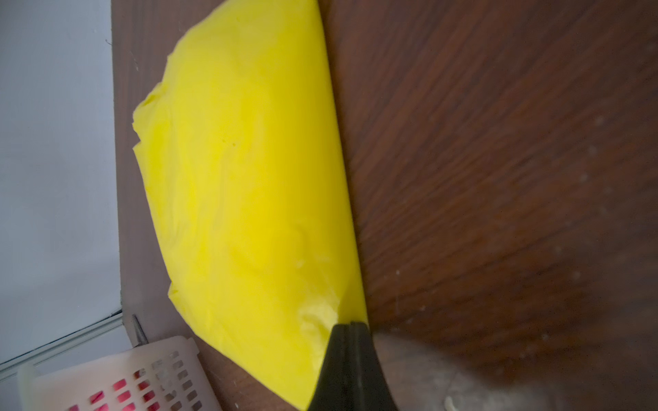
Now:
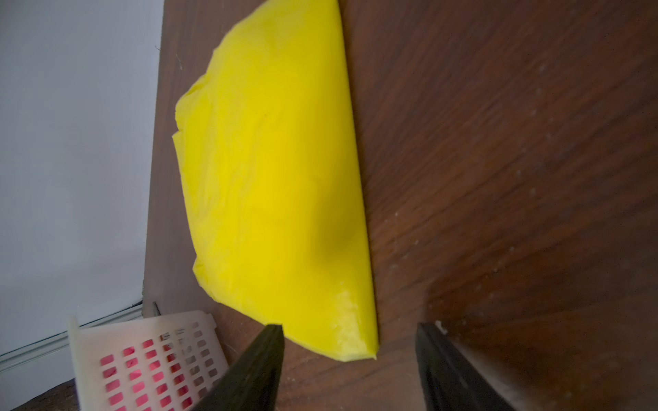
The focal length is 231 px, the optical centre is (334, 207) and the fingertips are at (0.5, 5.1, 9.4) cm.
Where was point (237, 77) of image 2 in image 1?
[195, 95]
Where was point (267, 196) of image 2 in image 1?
[240, 240]
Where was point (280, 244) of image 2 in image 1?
[259, 295]
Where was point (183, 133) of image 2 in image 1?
[144, 146]
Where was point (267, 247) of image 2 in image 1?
[245, 295]
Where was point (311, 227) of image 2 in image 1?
[295, 283]
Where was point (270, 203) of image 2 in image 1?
[245, 249]
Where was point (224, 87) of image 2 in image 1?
[183, 102]
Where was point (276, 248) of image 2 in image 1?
[255, 299]
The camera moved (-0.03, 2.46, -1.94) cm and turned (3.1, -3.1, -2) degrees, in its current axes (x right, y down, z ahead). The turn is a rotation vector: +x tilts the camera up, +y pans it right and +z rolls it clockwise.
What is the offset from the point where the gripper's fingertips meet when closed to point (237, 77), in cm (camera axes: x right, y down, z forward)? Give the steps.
In image 1: (195, 95)
Lens distortion: small, but non-square pixels can throw off triangulation
Depth: about 12.9 cm
Right of the camera: about -5.5 cm
Down from the camera: about -6.8 cm
From the fingertips = (right, down, depth) - fingertips = (-5.5, -6.8, 12.9) - (0.5, 5.1, 9.4) = (-6.0, -11.9, 3.5) cm
If I closed now, would that point be between the fingertips? no
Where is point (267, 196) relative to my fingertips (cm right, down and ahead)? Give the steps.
In image 1: (240, 240)
Lens distortion: small
With the camera's turn undone = (240, 240) rotated by (-3.1, 3.1, 2) degrees = (252, 249)
Disparity in y = 249 - 196 = 53 px
Pixels from centre = 249 - 207 = 42 px
Depth = (focal length * move down - pixels from centre * move ahead) / disparity = (231 * 2.46 - 42 * (-1.94)) / 53 = (568.26 - (-81.48)) / 53 = 649.74 / 53 = 12.3 cm
Right of the camera = (x - centre x) * depth / focal length = (267 - 334) * 12.3 / 231 = -3.6 cm
Down from the camera = (y - centre y) * depth / focal length = (196 - 207) * 12.3 / 231 = -0.6 cm
From the fingertips = (right, down, depth) - fingertips = (-3.6, -0.6, 12.3) - (0.5, 5.1, 9.4) = (-4.1, -5.7, 2.9) cm
If I closed now, would that point be between the fingertips? no
